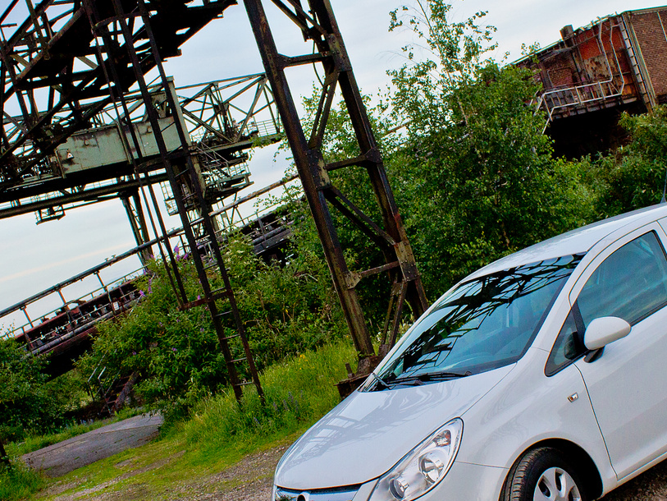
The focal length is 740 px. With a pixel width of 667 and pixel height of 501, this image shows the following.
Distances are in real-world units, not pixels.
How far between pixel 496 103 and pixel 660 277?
243 inches

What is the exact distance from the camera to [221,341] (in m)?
11.9

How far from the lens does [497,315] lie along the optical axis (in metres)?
4.56

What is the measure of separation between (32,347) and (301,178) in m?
22.8

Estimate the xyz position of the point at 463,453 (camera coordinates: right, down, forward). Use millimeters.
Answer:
(623, 974, 3484)

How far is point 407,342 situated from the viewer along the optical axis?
17.0 feet

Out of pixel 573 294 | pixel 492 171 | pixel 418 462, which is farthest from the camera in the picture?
pixel 492 171

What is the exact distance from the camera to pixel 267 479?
798 cm

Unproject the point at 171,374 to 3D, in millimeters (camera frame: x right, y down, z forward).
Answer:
(-3252, 2480, 14834)

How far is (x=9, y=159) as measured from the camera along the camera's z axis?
57.6 feet

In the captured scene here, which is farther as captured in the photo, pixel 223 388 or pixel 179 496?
pixel 223 388

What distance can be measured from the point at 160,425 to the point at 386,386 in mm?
12511

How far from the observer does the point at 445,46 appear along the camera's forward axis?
10634mm

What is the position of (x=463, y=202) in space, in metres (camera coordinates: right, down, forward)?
(1.86, -0.67, 10.65)

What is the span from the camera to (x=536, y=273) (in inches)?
184

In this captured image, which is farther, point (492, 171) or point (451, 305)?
point (492, 171)

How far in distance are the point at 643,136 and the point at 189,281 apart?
10.2 metres

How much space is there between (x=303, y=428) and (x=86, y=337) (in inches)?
776

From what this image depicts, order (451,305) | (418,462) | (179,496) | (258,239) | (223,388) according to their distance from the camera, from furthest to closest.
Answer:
(258,239) → (223,388) → (179,496) → (451,305) → (418,462)

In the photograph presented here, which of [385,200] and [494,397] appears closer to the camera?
[494,397]

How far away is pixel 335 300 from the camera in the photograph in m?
14.6

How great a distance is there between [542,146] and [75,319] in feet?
75.1

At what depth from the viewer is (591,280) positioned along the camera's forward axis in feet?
14.3
